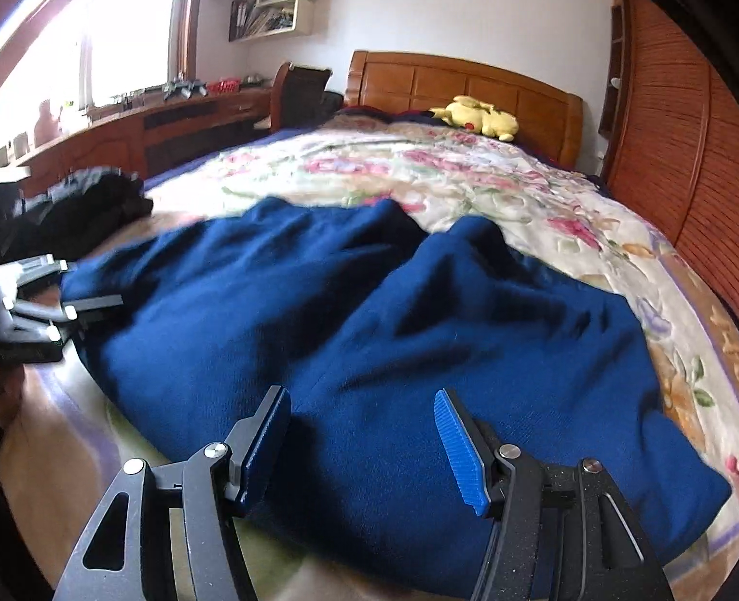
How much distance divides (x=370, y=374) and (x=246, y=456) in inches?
3.92

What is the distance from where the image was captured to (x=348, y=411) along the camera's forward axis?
144 mm

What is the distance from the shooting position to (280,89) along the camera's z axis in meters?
0.990

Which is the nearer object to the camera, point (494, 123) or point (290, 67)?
point (290, 67)

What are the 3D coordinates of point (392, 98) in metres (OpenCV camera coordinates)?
(0.146, -1.207, 1.479)

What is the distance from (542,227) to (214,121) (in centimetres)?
157.6

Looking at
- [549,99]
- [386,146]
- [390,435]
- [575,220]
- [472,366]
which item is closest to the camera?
[390,435]

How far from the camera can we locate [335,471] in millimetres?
116

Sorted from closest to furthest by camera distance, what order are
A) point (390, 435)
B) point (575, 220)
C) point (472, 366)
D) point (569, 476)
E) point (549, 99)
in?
point (569, 476)
point (390, 435)
point (472, 366)
point (575, 220)
point (549, 99)

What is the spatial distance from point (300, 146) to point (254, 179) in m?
0.391

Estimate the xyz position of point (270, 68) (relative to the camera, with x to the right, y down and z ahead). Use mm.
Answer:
(-709, -1726, 1611)

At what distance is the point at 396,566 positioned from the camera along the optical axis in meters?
0.087

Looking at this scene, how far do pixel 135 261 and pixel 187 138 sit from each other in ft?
4.629

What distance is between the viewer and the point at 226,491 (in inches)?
2.32

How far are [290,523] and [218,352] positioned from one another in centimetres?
10.2

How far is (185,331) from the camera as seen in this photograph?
169mm

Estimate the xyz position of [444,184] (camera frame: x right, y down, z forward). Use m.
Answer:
(0.161, -0.251, 0.594)

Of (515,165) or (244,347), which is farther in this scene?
(515,165)

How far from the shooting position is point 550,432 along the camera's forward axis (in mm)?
135

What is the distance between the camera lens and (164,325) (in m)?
0.174

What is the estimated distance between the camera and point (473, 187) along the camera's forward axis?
0.607 meters

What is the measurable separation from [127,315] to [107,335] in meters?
0.027
